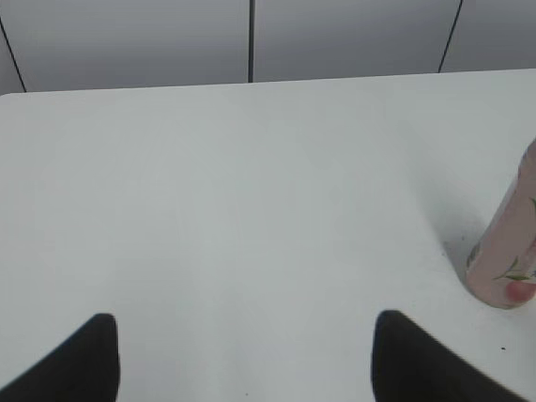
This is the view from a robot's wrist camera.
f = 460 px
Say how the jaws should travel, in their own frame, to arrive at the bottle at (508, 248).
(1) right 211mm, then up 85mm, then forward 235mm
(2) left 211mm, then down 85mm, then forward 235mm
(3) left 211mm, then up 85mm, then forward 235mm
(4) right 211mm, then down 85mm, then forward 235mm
4
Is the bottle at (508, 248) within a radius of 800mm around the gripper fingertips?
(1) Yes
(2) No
1
